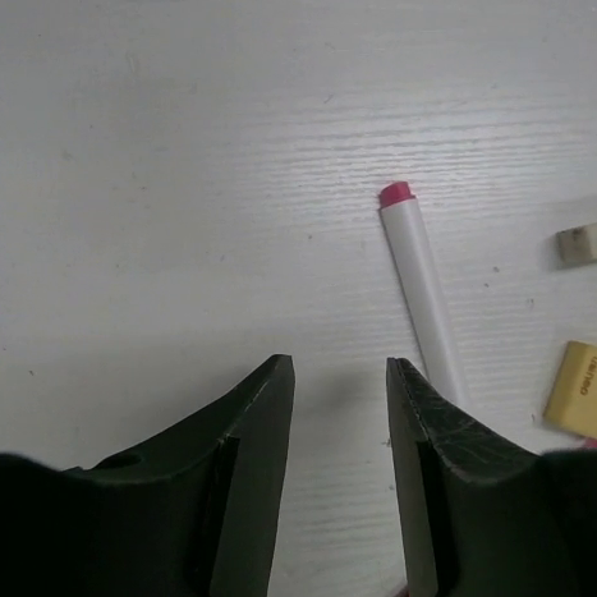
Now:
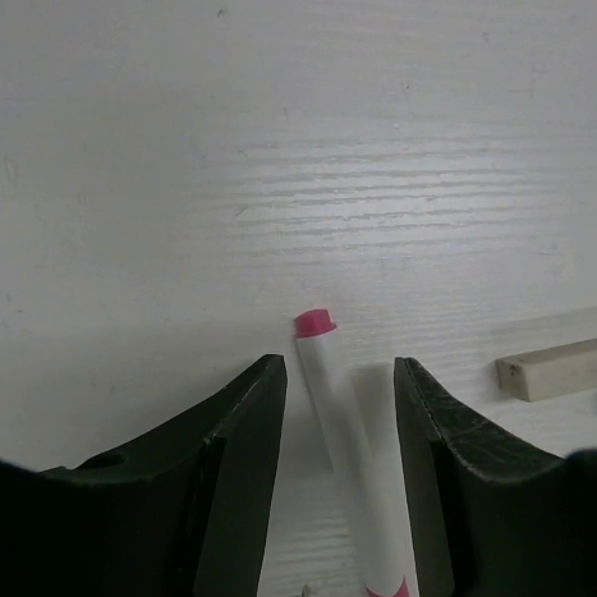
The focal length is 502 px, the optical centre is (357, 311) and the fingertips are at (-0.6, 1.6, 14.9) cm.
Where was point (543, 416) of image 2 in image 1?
out of view
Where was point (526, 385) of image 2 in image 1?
[588, 243]
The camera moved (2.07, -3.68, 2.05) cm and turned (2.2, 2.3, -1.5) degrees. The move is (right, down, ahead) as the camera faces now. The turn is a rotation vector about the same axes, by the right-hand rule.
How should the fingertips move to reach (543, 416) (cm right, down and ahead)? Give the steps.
Same point in image 1: out of view, so can't triangulate
Depth ≈ 17.3 cm
Right of the camera = (x − centre x) × depth ÷ focal length = (543 − 357) × 17.3 ÷ 502 = 6.4 cm
Down from the camera = (y − centre y) × depth ÷ focal length = (416 − 311) × 17.3 ÷ 502 = 3.6 cm
Offset = (right, down, depth) − fingertips = (6.4, 3.6, 17.3) − (-0.6, 1.6, 14.9) = (7.0, 2.0, 2.4) cm
Between the fingers? no
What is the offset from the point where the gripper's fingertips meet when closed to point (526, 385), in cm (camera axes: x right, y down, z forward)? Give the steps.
Same point in image 1: (588, 243)
Lens distortion: small
Without the rotation = (588, 243) rotated by (-2.2, -2.3, 1.5) degrees = (565, 269)
Parallax in y = 269 − 385 = -116 px
Pixels from centre = 269 − 311 = -42 px
Depth = (focal length × move down − pixels from centre × move ahead) ÷ parallax = (502 × (-3.68) − (-42) × 2.05) ÷ (-116) = (-1847.36 − (-86.1)) ÷ (-116) = -1761.26 ÷ (-116) = 15.2 cm
Right of the camera = (x − centre x) × depth ÷ focal length = (526 − 357) × 15.2 ÷ 502 = 5.1 cm
Down from the camera = (y − centre y) × depth ÷ focal length = (385 − 311) × 15.2 ÷ 502 = 2.2 cm
Offset = (right, down, depth) − fingertips = (5.1, 2.2, 15.2) − (-0.6, 1.6, 14.9) = (5.7, 0.6, 0.3) cm
Between the fingers? no
